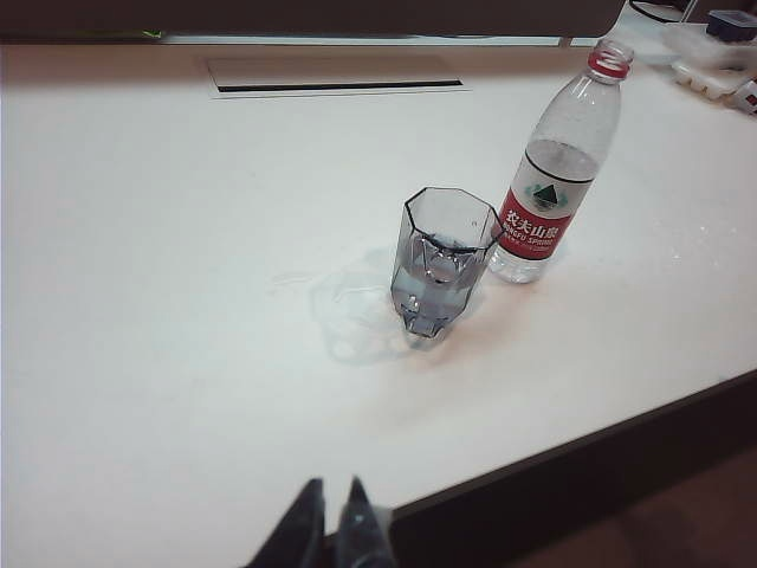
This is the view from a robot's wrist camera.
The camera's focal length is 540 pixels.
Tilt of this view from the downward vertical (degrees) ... 45
